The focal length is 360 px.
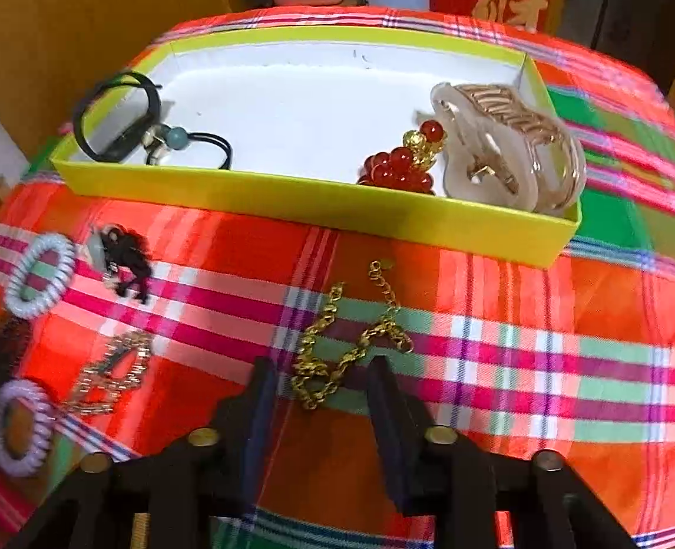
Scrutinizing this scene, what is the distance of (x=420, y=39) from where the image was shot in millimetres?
201

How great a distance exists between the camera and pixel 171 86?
24.1 centimetres

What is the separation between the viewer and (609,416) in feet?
0.351

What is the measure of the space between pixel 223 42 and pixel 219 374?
0.802 feet

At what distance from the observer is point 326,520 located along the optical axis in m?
0.100

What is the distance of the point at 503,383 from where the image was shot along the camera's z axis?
12.0cm

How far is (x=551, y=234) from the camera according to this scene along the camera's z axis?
0.400 ft

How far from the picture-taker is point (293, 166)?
179 millimetres

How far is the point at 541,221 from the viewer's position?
117 mm

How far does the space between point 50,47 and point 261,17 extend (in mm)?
660

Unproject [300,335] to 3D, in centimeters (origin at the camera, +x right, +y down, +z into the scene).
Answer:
(-1.4, 2.3, 13.5)

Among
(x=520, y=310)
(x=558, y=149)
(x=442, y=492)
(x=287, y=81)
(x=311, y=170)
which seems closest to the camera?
(x=442, y=492)

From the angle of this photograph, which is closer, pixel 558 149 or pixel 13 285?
pixel 558 149

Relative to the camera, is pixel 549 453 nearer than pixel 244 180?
Yes

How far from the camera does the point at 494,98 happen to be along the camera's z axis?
133 millimetres

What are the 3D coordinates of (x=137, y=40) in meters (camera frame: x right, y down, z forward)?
(-0.416, -0.499, 0.564)

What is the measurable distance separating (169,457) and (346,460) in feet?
0.210

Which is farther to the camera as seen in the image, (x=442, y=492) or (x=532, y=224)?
(x=532, y=224)

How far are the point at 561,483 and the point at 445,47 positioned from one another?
0.797 feet

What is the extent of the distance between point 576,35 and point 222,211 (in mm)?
1839

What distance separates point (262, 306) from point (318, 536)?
9.0cm

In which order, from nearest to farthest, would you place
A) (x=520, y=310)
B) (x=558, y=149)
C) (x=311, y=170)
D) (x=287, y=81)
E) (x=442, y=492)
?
(x=442, y=492) < (x=558, y=149) < (x=520, y=310) < (x=311, y=170) < (x=287, y=81)

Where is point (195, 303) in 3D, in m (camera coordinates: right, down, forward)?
(-0.059, 0.012, 0.144)
